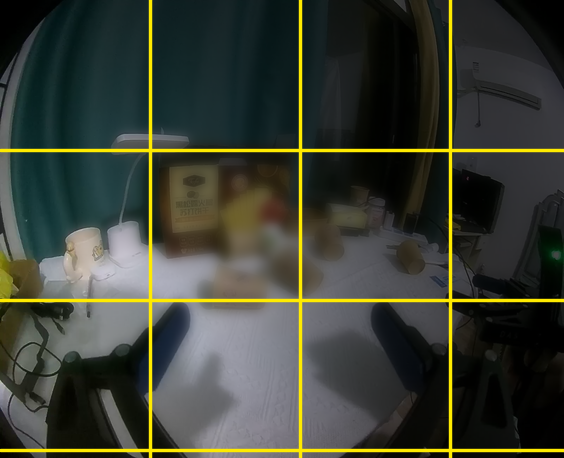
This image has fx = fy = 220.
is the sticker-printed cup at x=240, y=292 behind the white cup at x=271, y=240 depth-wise No
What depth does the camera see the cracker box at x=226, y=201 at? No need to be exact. 49 centimetres
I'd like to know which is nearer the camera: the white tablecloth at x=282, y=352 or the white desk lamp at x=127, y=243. The white tablecloth
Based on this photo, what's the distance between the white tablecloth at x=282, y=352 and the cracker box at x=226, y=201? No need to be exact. 35 centimetres
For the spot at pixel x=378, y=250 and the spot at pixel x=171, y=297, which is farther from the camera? The spot at pixel x=378, y=250
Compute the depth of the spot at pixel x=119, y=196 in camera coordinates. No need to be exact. 44 centimetres
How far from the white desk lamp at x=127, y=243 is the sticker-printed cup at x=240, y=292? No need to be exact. 33 centimetres
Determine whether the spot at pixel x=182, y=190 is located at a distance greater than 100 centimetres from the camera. No
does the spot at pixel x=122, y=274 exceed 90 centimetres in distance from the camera No
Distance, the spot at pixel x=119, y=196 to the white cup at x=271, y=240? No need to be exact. 42 centimetres
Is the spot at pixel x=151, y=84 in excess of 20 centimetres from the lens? Yes
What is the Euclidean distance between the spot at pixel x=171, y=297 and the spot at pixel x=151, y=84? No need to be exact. 50 centimetres
